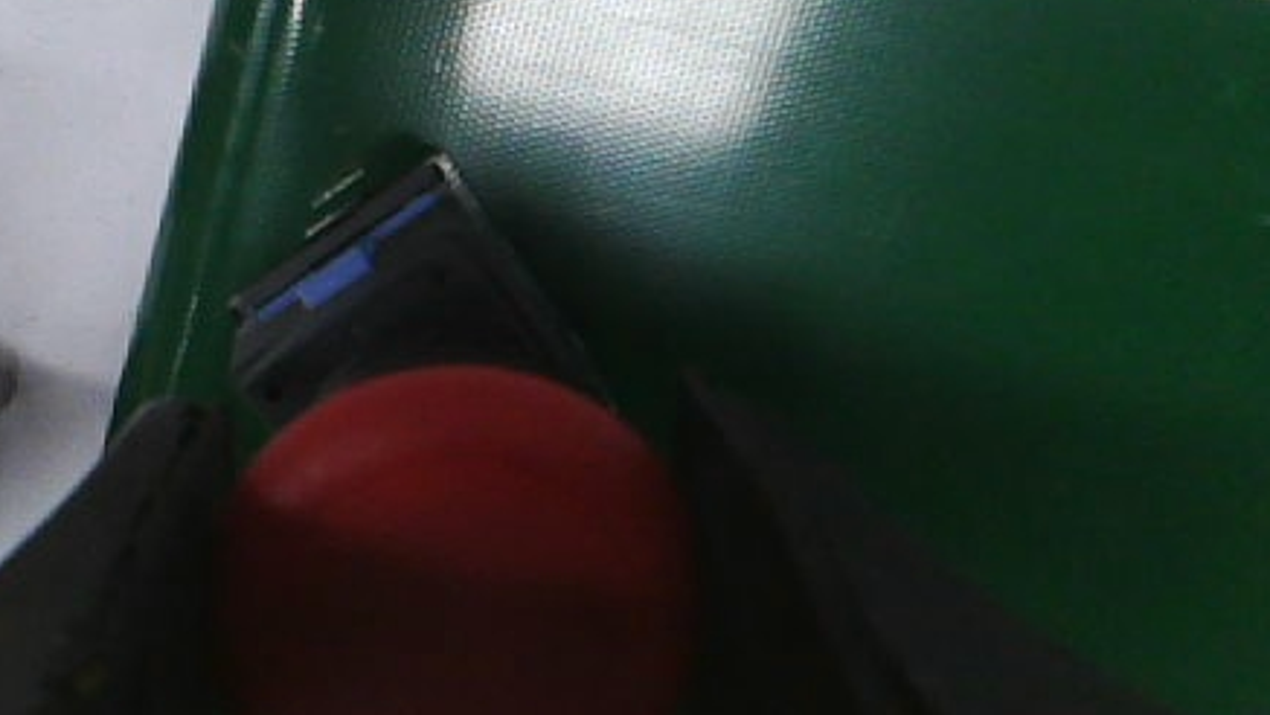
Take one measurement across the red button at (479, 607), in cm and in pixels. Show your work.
Actual span ≈ 3.7 cm
Edges: (222, 607), (690, 607)
Apparent span = 690 - 222 = 468 px
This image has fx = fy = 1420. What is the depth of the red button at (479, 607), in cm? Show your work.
Depth = focal length × actual span / apparent span = 1420 × 3.7 / 468 = 11.2 cm
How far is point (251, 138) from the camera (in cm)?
17.8
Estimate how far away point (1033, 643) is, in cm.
8.2
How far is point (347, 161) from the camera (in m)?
0.18
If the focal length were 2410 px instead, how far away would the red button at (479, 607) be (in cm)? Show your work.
Depth = focal length × actual span / apparent span = 2410 × 3.7 / 468 = 19.1 cm
